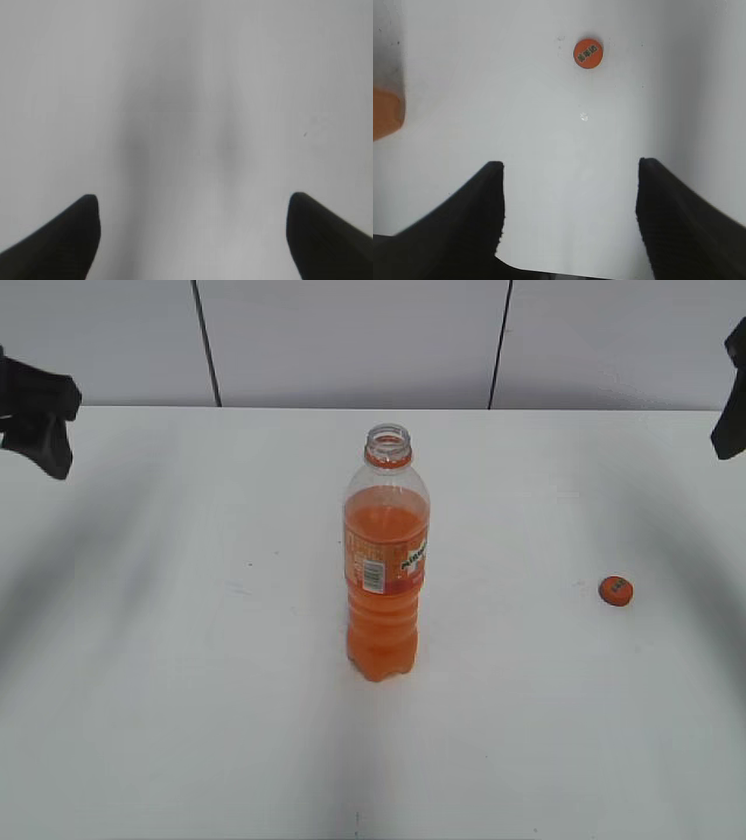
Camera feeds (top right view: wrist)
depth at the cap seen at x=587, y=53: 30 centimetres
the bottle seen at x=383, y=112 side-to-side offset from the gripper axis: Left 19 centimetres
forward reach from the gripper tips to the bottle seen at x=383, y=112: 21 centimetres
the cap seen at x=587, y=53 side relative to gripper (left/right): Right
